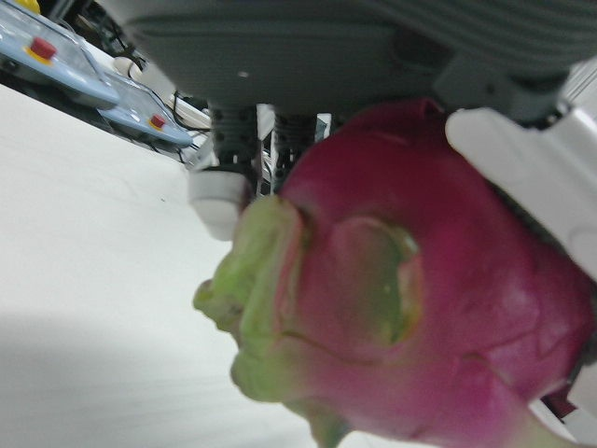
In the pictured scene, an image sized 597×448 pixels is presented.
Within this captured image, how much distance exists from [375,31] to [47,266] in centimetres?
30.5

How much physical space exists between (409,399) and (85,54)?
0.775m

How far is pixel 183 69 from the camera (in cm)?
9.1

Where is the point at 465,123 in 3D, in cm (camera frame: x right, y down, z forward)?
(3.1, -1.8, 8.1)

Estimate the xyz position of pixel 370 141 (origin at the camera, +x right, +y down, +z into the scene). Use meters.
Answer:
(0.016, -0.018, 0.096)

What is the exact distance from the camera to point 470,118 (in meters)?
0.079

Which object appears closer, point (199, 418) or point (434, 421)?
point (434, 421)

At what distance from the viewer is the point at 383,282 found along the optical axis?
0.282ft

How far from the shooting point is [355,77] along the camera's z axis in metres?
0.089

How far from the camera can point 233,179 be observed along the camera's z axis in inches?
5.14

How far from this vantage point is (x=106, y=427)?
0.243 meters

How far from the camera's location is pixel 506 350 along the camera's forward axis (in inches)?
3.52

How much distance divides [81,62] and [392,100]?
0.691m

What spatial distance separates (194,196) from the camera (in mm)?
133

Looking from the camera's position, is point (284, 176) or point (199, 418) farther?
point (199, 418)

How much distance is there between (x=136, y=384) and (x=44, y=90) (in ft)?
1.484

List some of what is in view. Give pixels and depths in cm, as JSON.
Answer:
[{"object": "fruit", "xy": [438, 308], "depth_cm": 8.7}]
